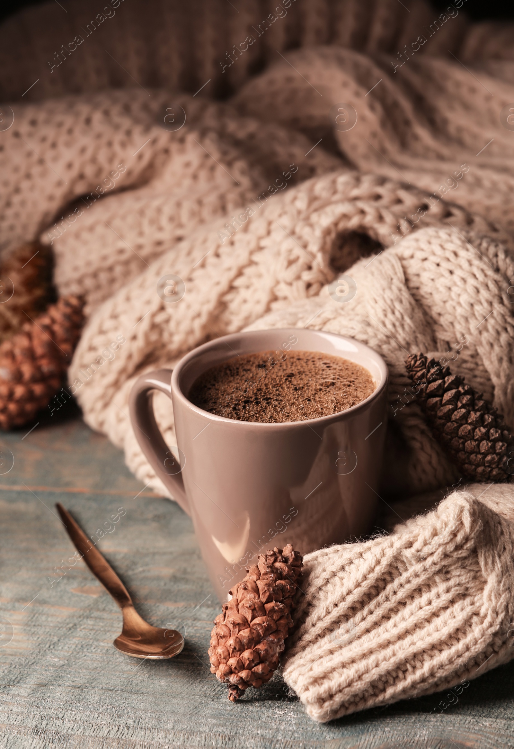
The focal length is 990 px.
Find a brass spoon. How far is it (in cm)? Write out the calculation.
Location: (133, 623)
Endpoints: (55, 505), (162, 657)
Span in pixels = √((162 - 55)² + (657 - 505)²) = 186 px
Actual span ≈ 7.7 cm
Depth = focal length × actual span / span in pixels = 990 × 7.7 / 186 = 41.0 cm
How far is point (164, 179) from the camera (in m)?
0.584
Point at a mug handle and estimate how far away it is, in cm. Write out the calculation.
Location: (153, 432)
Endpoints: (141, 375), (189, 514)
Span in pixels = √((189 - 141)² + (514 - 375)²) = 147 px
Actual span ≈ 6.5 cm
Depth = focal length × actual span / span in pixels = 990 × 6.5 / 147 = 43.8 cm
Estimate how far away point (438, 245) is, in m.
0.450
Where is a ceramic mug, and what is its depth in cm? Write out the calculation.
Location: (265, 458)
Endpoints: (141, 447), (379, 467)
Span in pixels = √((379 - 141)² + (467 - 447)²) = 239 px
Actual span ≈ 9.5 cm
Depth = focal length × actual span / span in pixels = 990 × 9.5 / 239 = 39.4 cm
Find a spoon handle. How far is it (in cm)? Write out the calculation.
Location: (95, 560)
Endpoints: (56, 504), (127, 605)
Span in pixels = √((127 - 56)² + (605 - 504)²) = 123 px
Actual span ≈ 5.6 cm
Depth = focal length × actual span / span in pixels = 990 × 5.6 / 123 = 45.1 cm
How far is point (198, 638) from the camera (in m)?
0.408
